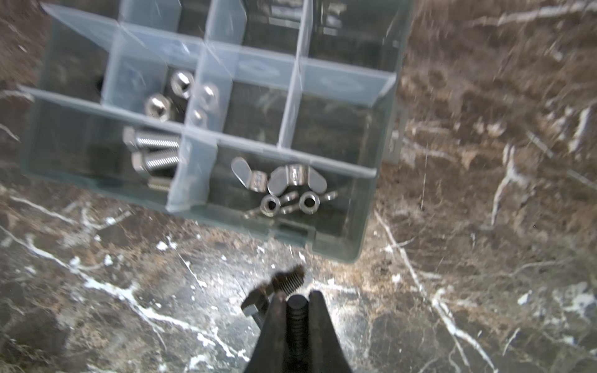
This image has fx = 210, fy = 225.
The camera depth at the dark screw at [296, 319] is 3.1 in.
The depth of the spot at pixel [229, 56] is 6.7 in.
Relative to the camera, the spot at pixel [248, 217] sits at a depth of 8.2 in.
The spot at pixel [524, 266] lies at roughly 7.5 in from the camera.
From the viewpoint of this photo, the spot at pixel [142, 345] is 8.6 in away.
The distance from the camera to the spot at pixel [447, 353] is 7.7 in.
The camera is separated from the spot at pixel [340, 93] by 7.5 in.
